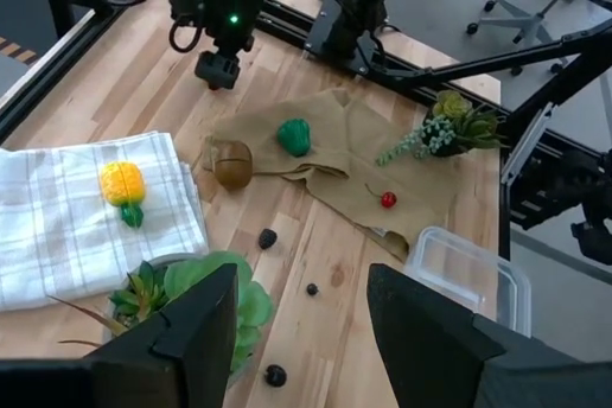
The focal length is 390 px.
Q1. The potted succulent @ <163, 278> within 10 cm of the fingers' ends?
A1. No.

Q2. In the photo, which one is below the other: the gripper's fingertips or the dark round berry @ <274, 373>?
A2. The dark round berry @ <274, 373>.

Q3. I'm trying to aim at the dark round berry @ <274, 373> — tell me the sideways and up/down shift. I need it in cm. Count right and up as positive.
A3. (-1.2, -26.1)

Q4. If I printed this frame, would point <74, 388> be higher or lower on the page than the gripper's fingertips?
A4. Lower.

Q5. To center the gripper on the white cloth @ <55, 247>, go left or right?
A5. left

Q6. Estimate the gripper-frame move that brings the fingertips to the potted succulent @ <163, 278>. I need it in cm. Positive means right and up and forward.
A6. (-10.5, -10.3, 18.9)

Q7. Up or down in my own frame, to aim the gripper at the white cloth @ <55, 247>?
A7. down

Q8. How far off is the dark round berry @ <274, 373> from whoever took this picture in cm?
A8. 43.7

